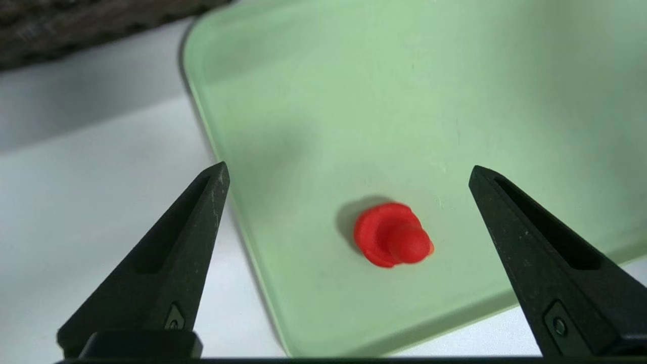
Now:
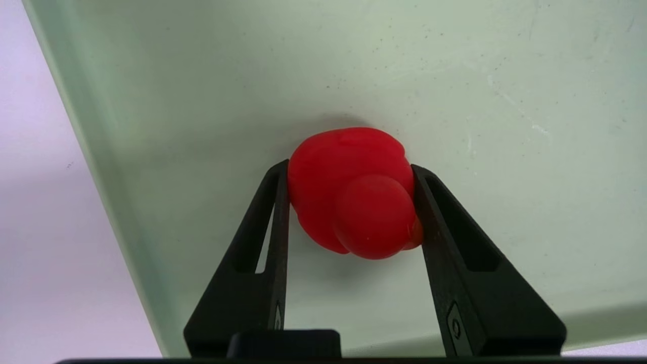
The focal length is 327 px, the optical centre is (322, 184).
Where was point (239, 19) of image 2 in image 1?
[319, 154]
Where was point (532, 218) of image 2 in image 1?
[479, 236]
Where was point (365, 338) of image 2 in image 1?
[402, 323]
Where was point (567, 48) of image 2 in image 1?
[476, 151]
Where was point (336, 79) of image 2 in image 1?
[369, 177]
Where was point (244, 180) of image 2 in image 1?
[326, 235]
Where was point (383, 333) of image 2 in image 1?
[412, 317]
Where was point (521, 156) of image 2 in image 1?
[467, 205]
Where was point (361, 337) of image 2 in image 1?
[399, 322]
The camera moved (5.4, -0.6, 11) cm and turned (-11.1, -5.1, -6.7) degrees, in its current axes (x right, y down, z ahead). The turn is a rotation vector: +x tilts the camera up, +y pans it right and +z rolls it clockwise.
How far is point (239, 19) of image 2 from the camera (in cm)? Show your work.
In image 1: (319, 154)
Lens distortion: small
With the camera's turn undone = (319, 154) rotated by (11.1, 5.1, 6.7) degrees = (356, 90)
Parallax in x = 356 - 239 = 117 px
Pixels from centre = 356 - 322 = 34 px
Depth = (focal length × move right - pixels from centre × move ahead) / parallax = (327 × 5.4 - 34 × 11) / 117 = (1765.8 - 374) / 117 = 1391.8 / 117 = 11.9 cm
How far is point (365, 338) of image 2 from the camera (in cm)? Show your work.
In image 1: (402, 323)
Lens distortion: small
With the camera's turn undone = (402, 323) rotated by (11.1, 5.1, 6.7) degrees = (415, 265)
Parallax in y = 265 - 338 = -73 px
Pixels from centre = 265 - 184 = 81 px
Depth = (focal length × move down - pixels from centre × move ahead) / parallax = (327 × (-0.6) - 81 × 11) / (-73) = (-196.2 - 891) / (-73) = -1087.2 / (-73) = 14.9 cm
